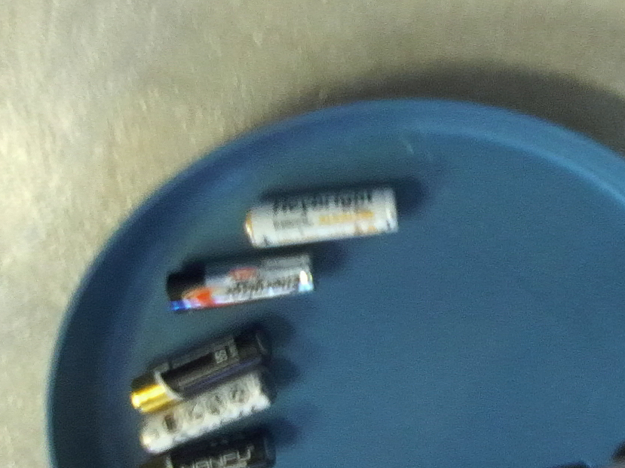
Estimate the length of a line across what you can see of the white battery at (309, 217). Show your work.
True size ≈ 4.9 cm
Opposite edges: (245, 226), (396, 207)
Size in the image = √((396 - 245)² + (226 - 207)²) = 152 px
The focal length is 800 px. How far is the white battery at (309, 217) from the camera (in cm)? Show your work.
Distance = focal length × true size / size in the image = 800 × 4.9 / 152 = 25.8 cm
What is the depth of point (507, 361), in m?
0.292
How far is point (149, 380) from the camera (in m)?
0.278
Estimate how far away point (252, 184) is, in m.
0.263
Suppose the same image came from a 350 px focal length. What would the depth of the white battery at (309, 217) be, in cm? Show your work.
Distance = focal length × true size / size in the image = 350 × 4.9 / 152 = 11.3 cm
